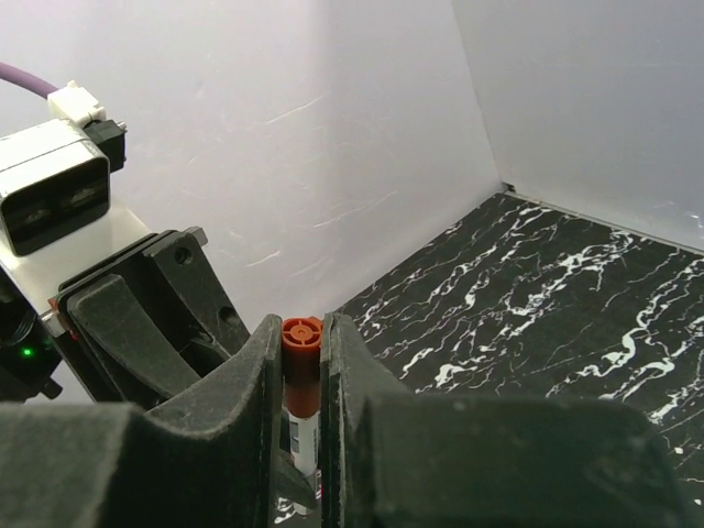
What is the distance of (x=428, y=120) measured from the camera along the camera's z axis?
83.2 cm

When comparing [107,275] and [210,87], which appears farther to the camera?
[210,87]

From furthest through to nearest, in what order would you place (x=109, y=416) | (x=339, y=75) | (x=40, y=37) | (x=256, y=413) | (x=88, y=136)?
(x=339, y=75) > (x=40, y=37) > (x=88, y=136) > (x=256, y=413) > (x=109, y=416)

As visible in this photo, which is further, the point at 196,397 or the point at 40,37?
the point at 40,37

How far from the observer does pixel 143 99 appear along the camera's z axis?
622mm

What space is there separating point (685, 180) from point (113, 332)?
697 mm

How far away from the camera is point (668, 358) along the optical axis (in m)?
0.538

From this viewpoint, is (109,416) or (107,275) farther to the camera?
(107,275)

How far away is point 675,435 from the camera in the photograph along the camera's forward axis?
47.4 cm

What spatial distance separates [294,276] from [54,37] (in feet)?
1.546

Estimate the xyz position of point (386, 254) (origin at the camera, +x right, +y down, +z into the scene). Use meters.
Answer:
(0.062, -0.017, 0.878)

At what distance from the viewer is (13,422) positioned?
32 mm

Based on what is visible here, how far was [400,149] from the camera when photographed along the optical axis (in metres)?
0.827

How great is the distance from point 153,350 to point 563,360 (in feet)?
1.738

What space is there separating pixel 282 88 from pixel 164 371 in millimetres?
596

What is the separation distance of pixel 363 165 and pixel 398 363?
334 millimetres

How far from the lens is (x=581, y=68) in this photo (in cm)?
66.2

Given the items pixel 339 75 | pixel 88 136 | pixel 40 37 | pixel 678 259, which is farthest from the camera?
pixel 339 75

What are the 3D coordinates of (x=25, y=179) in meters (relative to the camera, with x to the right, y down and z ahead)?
(-0.111, -0.029, 0.157)

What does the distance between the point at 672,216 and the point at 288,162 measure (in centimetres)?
55.1

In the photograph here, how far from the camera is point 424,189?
88.0cm

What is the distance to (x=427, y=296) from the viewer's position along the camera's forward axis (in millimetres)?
773

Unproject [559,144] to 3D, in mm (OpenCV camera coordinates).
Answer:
(328, -189, 769)
